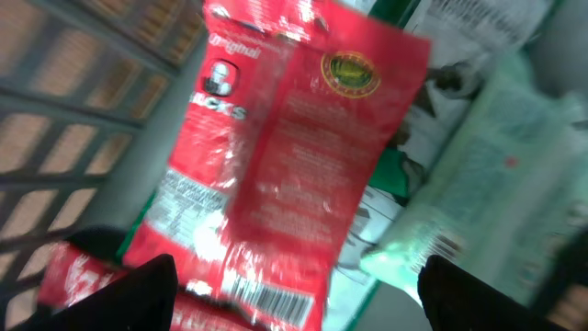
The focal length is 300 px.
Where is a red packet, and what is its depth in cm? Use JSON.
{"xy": [286, 156], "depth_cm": 13.4}
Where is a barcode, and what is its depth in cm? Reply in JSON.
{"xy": [267, 296], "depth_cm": 13.8}
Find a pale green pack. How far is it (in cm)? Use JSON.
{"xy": [496, 156], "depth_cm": 14.1}
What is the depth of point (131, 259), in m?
0.16
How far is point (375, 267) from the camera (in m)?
0.15
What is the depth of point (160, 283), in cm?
8.6
